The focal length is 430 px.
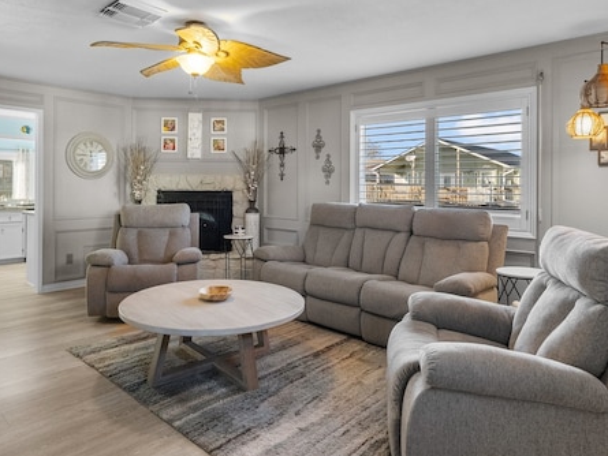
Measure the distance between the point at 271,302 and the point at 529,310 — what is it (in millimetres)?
1532

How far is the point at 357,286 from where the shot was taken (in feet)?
12.0

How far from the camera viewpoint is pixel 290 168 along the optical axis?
5.62 metres

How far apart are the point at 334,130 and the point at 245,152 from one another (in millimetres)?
1398

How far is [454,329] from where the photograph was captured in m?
2.48

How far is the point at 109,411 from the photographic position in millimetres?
2499

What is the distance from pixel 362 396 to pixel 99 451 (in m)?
1.45

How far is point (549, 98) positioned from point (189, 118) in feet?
13.9

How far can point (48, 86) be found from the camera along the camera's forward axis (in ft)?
16.2

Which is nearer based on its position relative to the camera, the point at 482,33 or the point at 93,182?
the point at 482,33

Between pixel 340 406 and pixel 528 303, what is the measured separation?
46.1 inches

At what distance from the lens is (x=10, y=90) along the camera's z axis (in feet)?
15.2

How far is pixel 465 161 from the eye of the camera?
4.19 m

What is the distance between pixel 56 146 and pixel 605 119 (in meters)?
5.58

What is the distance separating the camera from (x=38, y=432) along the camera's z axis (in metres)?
2.29

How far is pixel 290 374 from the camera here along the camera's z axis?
2.99m

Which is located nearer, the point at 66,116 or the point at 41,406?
the point at 41,406

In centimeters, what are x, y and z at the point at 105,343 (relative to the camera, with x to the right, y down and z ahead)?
(-159, 91, 350)

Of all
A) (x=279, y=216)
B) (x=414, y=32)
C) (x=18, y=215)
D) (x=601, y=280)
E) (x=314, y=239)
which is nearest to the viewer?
(x=601, y=280)

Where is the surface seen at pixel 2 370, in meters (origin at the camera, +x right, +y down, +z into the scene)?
(-2.06, 0.96, 2.99)

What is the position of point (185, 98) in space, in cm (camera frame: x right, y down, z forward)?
(-162, -177, 573)

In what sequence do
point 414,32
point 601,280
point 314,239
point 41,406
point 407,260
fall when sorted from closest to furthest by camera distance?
point 601,280
point 41,406
point 414,32
point 407,260
point 314,239

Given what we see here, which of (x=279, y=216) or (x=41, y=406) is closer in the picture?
(x=41, y=406)
